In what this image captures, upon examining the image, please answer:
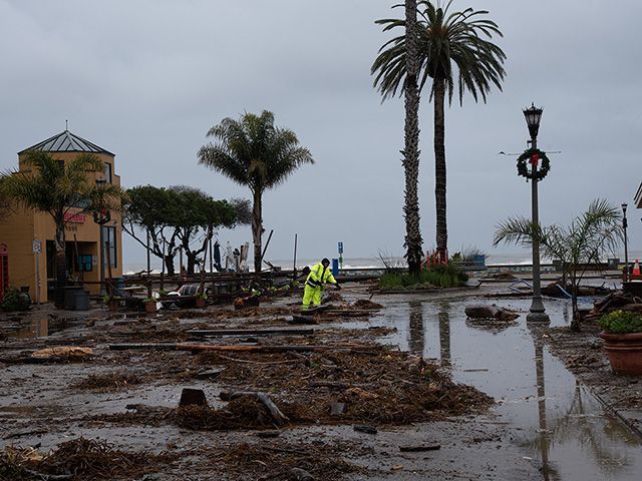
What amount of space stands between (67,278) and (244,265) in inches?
839

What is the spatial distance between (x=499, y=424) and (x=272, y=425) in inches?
84.4

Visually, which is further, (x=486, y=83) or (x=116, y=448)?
(x=486, y=83)

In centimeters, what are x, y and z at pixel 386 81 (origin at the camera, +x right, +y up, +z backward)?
(320, 775, -4250)

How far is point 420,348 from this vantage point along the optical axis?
1471 centimetres

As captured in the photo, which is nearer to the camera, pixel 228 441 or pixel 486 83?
pixel 228 441

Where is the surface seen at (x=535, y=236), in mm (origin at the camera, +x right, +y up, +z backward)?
(4128, 68, -16812)

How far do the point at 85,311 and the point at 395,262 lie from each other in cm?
1660

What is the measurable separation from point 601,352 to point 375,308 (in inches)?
475

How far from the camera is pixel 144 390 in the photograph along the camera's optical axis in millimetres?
10898

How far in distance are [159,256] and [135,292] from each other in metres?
27.4

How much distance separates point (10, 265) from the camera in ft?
122

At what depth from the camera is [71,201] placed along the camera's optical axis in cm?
3478

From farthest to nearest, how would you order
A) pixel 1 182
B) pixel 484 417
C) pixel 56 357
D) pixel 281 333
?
pixel 1 182
pixel 281 333
pixel 56 357
pixel 484 417

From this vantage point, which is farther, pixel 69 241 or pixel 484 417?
pixel 69 241

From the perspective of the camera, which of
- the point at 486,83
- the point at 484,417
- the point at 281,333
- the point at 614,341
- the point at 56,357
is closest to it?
the point at 484,417

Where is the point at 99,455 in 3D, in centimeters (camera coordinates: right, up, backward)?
(-168, -163, -661)

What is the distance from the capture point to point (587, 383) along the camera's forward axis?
34.1 ft

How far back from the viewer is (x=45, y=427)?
8.41m

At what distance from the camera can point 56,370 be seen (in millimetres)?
13555

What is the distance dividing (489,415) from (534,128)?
11295mm

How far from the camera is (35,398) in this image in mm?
10594

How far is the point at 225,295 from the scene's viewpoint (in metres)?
33.2
